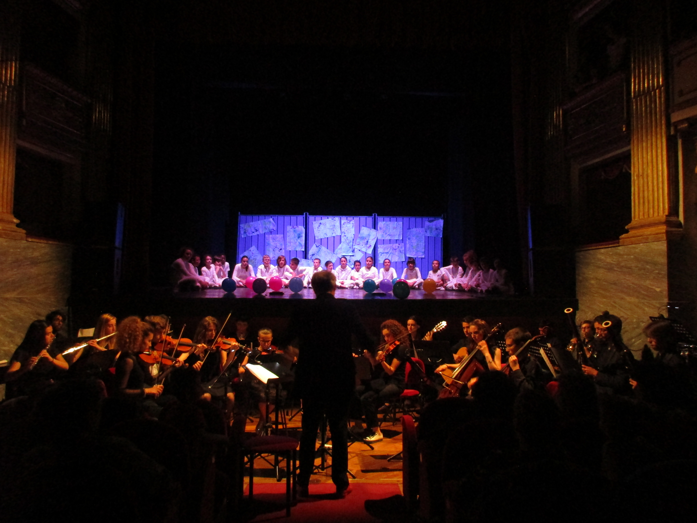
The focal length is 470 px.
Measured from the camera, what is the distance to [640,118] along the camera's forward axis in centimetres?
684

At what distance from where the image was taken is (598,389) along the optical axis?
14.6ft

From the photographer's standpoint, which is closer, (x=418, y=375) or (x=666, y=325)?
(x=666, y=325)

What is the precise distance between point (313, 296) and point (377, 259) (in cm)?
488

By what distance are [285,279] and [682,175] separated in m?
8.35

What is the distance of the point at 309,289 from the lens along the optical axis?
38.8 ft

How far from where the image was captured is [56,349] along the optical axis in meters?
5.26

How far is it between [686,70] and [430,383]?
17.8 ft

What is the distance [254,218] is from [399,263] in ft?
14.1

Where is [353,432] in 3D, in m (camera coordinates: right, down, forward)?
(0.05, 1.91, 5.23)

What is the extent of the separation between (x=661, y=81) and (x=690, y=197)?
5.64 feet

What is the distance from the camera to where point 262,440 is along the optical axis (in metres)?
3.12

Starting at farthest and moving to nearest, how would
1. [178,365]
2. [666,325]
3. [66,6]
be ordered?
[66,6] > [178,365] > [666,325]

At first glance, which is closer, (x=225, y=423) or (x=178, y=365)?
(x=225, y=423)

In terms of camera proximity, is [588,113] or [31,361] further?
[588,113]

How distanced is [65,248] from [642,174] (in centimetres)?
894

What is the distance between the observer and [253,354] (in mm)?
5246

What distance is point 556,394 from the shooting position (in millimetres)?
2668

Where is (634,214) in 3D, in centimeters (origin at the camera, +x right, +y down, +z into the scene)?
(422, -69, 689)

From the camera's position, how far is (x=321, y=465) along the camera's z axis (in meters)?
4.21

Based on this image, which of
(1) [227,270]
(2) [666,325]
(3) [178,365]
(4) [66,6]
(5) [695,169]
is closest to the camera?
(2) [666,325]

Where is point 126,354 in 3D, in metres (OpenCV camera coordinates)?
(-2.05, 0.86, 4.33)

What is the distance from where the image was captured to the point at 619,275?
7.05m
